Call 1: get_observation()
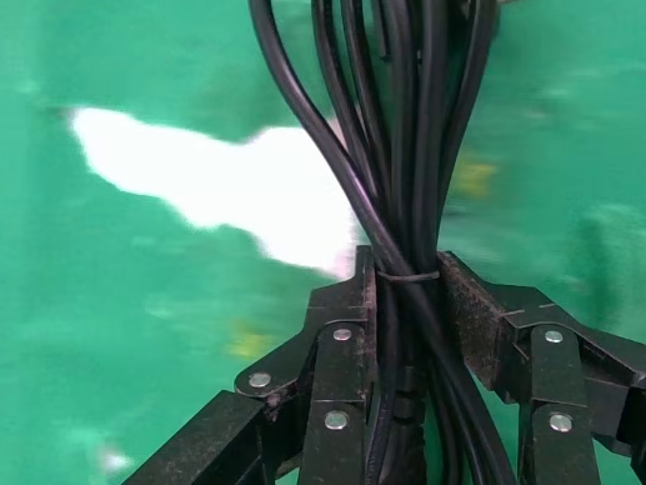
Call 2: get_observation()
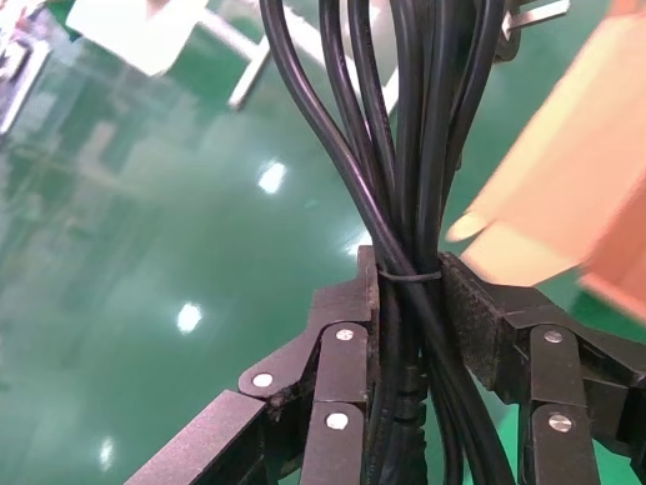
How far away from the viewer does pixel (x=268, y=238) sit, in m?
0.672 m
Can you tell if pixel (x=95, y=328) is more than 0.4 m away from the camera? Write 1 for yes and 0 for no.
1
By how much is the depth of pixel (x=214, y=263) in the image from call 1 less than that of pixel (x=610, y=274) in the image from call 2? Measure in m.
0.183 m
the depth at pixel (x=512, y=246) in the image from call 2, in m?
0.418 m
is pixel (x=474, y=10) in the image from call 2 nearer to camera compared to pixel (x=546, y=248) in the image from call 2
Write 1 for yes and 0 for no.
1
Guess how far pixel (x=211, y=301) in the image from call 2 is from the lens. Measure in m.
0.711 m
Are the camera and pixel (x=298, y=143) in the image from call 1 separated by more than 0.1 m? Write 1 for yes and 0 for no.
1
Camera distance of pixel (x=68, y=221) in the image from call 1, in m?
0.189 m
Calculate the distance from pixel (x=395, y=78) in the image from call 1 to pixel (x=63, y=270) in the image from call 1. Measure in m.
0.128 m
